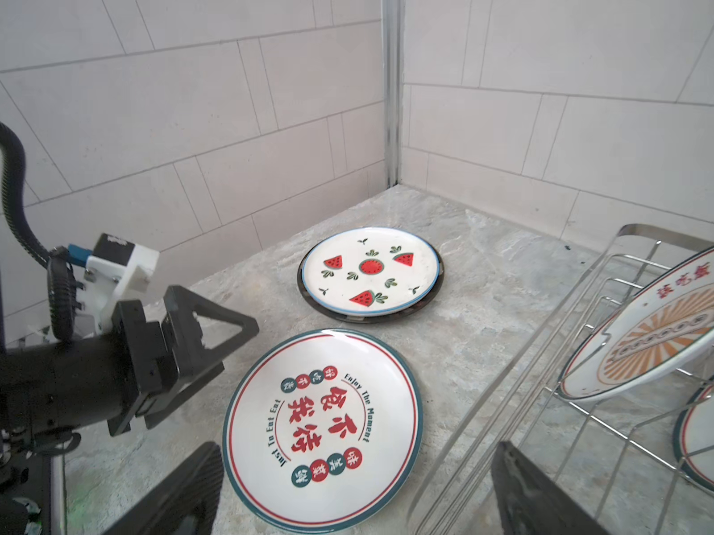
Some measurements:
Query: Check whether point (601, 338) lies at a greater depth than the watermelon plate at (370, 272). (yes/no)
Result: no
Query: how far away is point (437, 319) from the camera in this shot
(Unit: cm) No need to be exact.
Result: 41 centimetres
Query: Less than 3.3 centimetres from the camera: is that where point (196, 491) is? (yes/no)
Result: no
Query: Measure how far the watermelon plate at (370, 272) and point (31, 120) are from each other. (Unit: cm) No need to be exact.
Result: 47 centimetres
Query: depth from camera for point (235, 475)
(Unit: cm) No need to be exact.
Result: 26 centimetres
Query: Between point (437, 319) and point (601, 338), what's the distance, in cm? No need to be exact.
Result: 17 centimetres
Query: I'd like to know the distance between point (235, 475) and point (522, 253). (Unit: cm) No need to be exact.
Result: 50 centimetres
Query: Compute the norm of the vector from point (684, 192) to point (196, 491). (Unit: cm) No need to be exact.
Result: 61 centimetres
